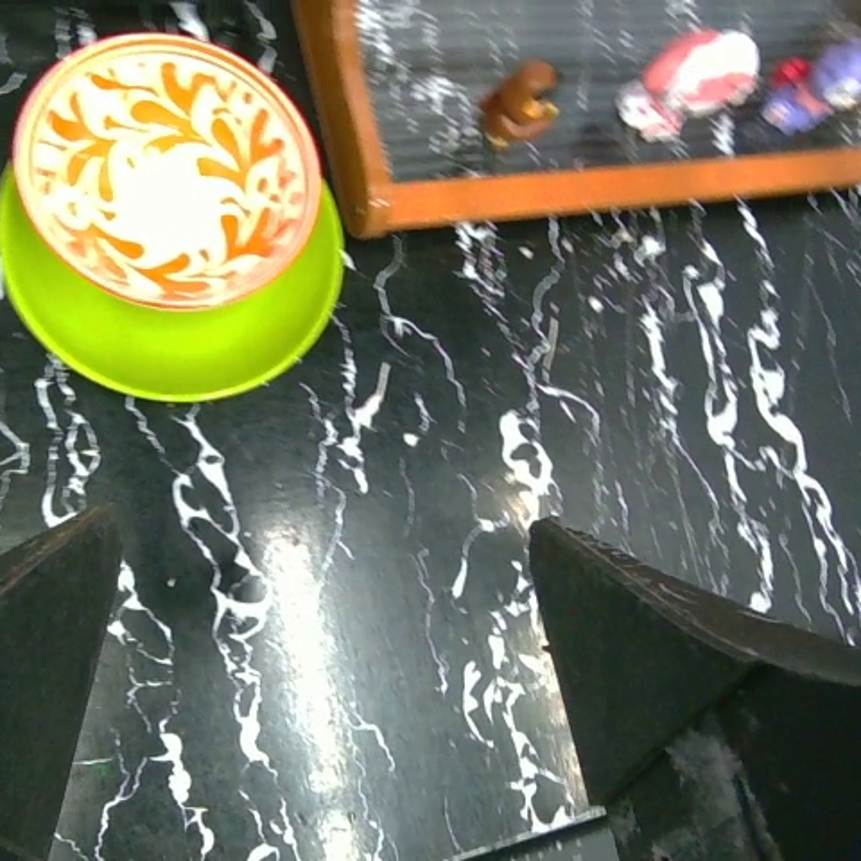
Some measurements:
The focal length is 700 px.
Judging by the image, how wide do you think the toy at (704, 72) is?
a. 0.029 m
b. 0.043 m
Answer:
b.
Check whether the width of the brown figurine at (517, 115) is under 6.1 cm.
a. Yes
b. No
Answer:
a.
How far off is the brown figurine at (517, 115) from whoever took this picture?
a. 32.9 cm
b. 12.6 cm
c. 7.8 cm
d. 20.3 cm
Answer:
a.
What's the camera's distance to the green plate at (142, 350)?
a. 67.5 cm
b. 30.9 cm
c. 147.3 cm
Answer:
b.
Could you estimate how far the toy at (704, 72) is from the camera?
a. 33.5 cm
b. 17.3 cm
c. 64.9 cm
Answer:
a.
